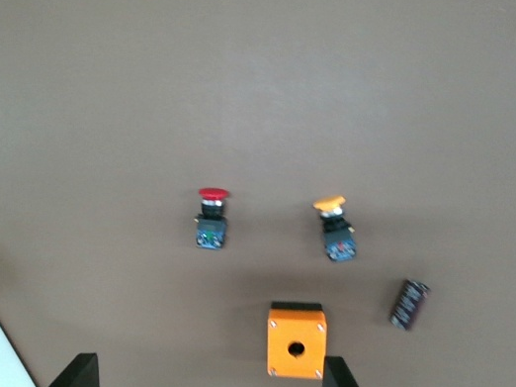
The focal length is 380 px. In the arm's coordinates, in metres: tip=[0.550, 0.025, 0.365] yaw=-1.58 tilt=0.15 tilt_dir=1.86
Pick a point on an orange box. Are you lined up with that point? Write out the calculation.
Orange box: pixel (298, 326)
Spot straight below the gripper: (267, 227)
Gap right in the image ≈ 0.042 m
Gap up in the image ≈ -0.116 m
Image right, in the arm's axes = (cos(yaw), sin(yaw)) = (cos(-1.58), sin(-1.58)) = (-0.009, -1.000)
Image up, in the arm's axes = (-sin(yaw), cos(yaw)) = (1.000, -0.009)
Move = gap right × image right + gap up × image up = 0.042 × (-0.009, -1.000) + (-0.116) × (1.000, -0.009) = (-0.116, -0.041) m
New position = tip + move = (0.550, 0.025) + (-0.116, -0.041) = (0.434, -0.016) m
Length of the move = √((-0.116)² + (-0.041)²) = 0.123 m
Lined up (within 0.02 m)? 0.123 ≥ 0.02, so no
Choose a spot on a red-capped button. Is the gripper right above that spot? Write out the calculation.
Red-capped button: pixel (210, 194)
Spot straight below the gripper: (267, 227)
Gap right in the image ≈ -0.072 m
Gap up in the image ≈ 0.046 m
Image right, in the arm's axes = (cos(yaw), sin(yaw)) = (cos(-1.58), sin(-1.58)) = (-0.009, -1.000)
Image up, in the arm's axes = (-sin(yaw), cos(yaw)) = (1.000, -0.009)
Move = gap right × image right + gap up × image up = -0.072 × (-0.009, -1.000) + 0.046 × (1.000, -0.009) = (0.047, 0.072) m
New position = tip + move = (0.550, 0.025) + (0.047, 0.072) = (0.597, 0.097) m
Length of the move = √(0.047² + 0.072²) = 0.086 m
Lined up (within 0.02 m)? 0.086 ≥ 0.02, so no
